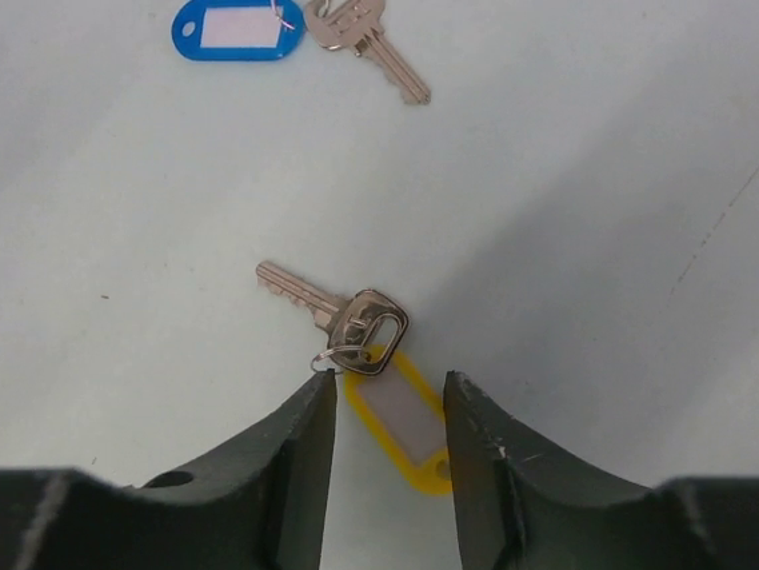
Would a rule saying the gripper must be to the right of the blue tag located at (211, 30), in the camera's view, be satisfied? yes
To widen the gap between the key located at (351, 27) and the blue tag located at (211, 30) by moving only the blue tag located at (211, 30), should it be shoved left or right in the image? left
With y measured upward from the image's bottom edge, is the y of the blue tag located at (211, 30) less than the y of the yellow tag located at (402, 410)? no
